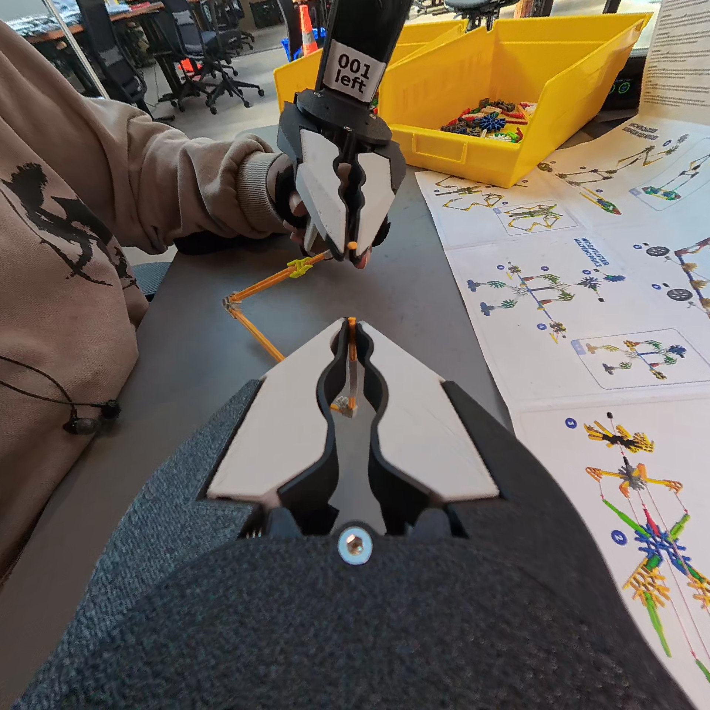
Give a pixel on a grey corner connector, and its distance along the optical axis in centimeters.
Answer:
(230, 301), 23.8 centimeters

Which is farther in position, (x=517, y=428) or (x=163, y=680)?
(x=517, y=428)

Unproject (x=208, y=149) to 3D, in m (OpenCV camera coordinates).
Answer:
(-0.149, -0.209, 0.304)

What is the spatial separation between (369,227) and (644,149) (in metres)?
0.402

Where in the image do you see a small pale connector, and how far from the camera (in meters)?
[344, 407], 0.206 meters

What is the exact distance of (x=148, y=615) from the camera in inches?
1.72

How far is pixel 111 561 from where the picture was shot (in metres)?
0.054

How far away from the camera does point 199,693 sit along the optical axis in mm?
37

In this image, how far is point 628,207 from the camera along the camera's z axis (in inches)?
12.34

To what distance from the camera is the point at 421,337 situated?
0.821ft

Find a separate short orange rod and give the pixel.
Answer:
[351, 342]

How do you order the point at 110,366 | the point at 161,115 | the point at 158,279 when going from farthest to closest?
the point at 161,115
the point at 158,279
the point at 110,366

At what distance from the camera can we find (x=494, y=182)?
370 mm

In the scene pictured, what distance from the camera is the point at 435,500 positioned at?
6.3 centimetres

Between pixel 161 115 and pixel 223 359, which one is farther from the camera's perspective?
pixel 161 115

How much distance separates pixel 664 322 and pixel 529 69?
0.502 m

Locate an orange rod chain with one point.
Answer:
(264, 284)

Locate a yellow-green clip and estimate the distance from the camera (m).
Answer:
(298, 267), 0.191 m

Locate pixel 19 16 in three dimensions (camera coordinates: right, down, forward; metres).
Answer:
(-2.112, -2.130, 1.872)

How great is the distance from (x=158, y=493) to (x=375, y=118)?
277mm

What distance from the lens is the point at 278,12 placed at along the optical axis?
15.786 feet

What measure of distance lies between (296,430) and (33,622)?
8.93 inches
